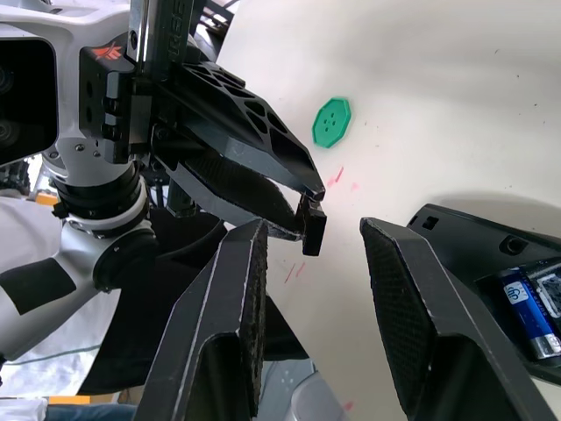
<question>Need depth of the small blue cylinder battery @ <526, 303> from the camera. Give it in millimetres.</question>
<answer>140 millimetres from the camera.</answer>
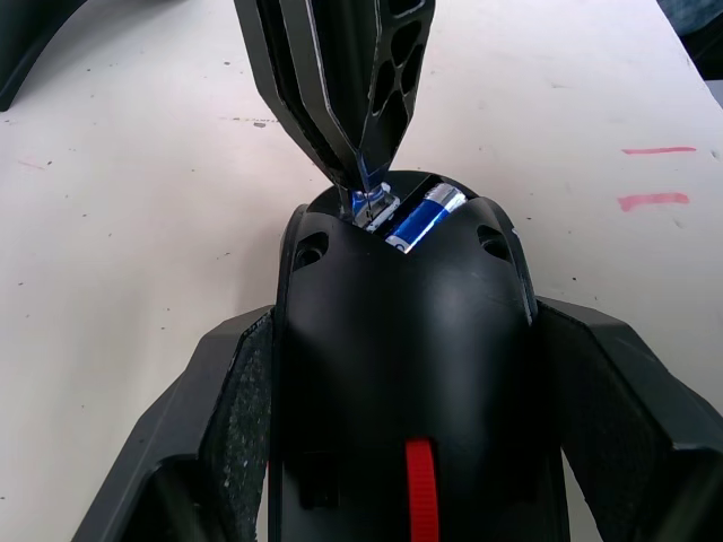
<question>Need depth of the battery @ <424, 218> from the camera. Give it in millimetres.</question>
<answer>104 millimetres from the camera.</answer>
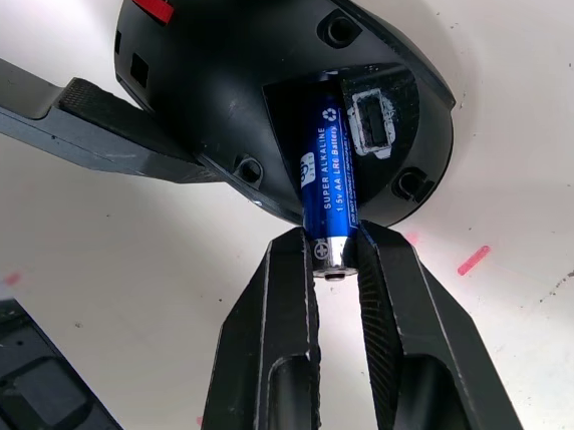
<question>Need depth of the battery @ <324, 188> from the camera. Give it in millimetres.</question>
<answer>95 millimetres from the camera.</answer>
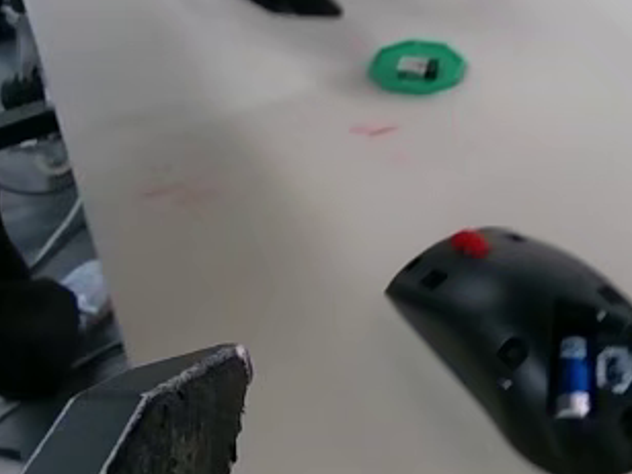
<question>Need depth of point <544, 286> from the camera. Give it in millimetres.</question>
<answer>239 millimetres from the camera.</answer>
